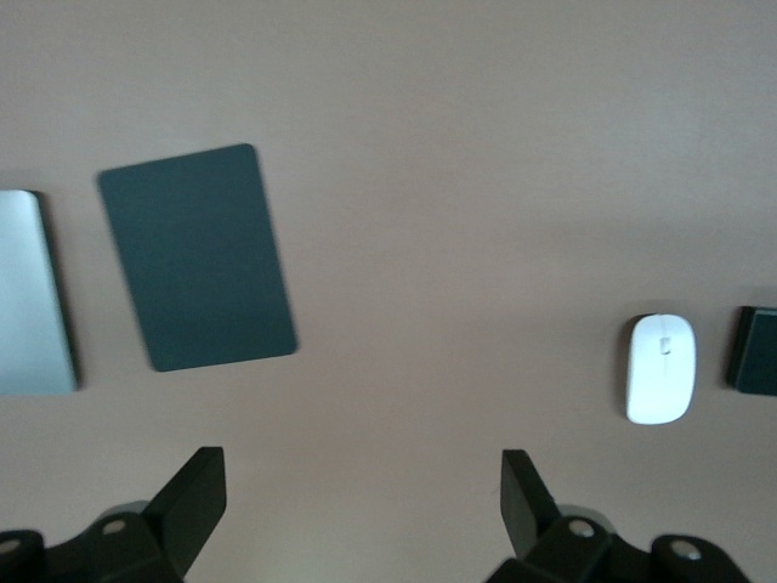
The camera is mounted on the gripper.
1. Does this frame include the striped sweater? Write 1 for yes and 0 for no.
0
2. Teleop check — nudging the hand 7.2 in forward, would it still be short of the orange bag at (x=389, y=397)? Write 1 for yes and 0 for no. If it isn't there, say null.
null
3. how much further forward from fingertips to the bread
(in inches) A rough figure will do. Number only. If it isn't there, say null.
null
4. How far is the mouse from the end of the gripper fingers? (in inches) A rough figure will do. Number only. If it isn't there, say null.
15
